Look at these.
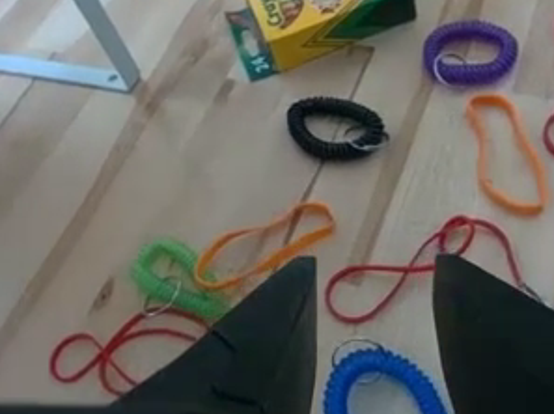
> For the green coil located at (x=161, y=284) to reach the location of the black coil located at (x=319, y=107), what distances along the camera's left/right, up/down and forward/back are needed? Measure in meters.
0.080 m right; 0.095 m up; 0.048 m forward
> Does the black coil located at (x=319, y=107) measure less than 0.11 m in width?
Yes
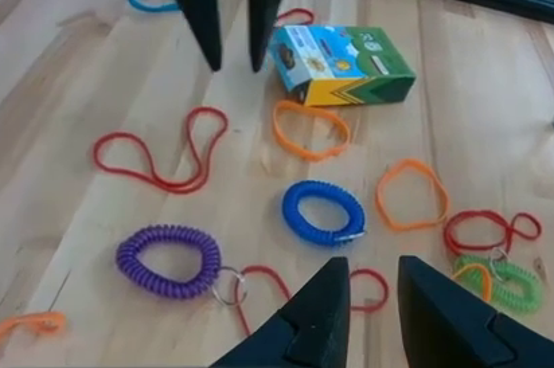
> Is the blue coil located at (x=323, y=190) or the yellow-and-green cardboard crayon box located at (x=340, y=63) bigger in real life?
The yellow-and-green cardboard crayon box
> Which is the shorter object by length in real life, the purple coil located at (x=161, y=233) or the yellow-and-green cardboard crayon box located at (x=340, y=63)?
The purple coil
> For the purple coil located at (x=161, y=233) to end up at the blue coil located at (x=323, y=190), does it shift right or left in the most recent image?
Right
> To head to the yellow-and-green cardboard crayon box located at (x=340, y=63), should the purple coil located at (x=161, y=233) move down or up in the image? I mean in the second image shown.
Up
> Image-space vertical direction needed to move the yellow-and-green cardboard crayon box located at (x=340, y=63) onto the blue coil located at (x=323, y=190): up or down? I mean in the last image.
Down
